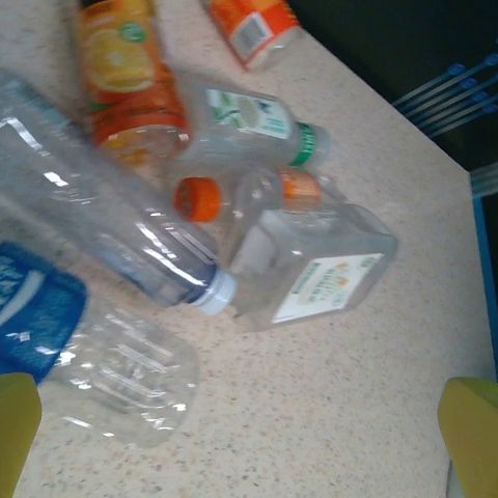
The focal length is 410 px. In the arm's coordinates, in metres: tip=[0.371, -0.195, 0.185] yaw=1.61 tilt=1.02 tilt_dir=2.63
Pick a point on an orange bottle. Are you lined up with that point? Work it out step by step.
Orange bottle: pixel (123, 74)
Where the gripper would land, going straight down: (65, 391)
Error right in the image ≈ 0.006 m
Error up in the image ≈ 0.175 m
Image right, in the arm's axes = (cos(yaw), sin(yaw)) = (cos(1.61), sin(1.61)) = (-0.039, 0.999)
Image up, in the arm's axes = (-sin(yaw), cos(yaw)) = (-0.999, -0.039)
Move = error right × image right + error up × image up = 0.006 × (-0.039, 0.999) + 0.175 × (-0.999, -0.039) = (-0.175, -0.001) m
New position = tip + move = (0.371, -0.195) + (-0.175, -0.001) = (0.196, -0.196) m
Distance to move = √((-0.175)² + (-0.001)²) = 0.175 m
Lined up (within 0.02 m)? 0.175 ≥ 0.02, so no
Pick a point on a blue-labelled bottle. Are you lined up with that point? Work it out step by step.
Blue-labelled bottle: pixel (4, 317)
Where the gripper would land, going straight down: (65, 391)
Error right in the image ≈ -0.032 m
Error up in the image ≈ 0.028 m
Image right, in the arm's axes = (cos(yaw), sin(yaw)) = (cos(1.61), sin(1.61)) = (-0.039, 0.999)
Image up, in the arm's axes = (-sin(yaw), cos(yaw)) = (-0.999, -0.039)
Move = error right × image right + error up × image up = -0.032 × (-0.039, 0.999) + 0.028 × (-0.999, -0.039) = (-0.027, -0.033) m
New position = tip + move = (0.371, -0.195) + (-0.027, -0.033) = (0.344, -0.228) m
Distance to move = √((-0.027)² + (-0.033)²) = 0.043 m
Lined up (within 0.02 m)? 0.043 ≥ 0.02, so no
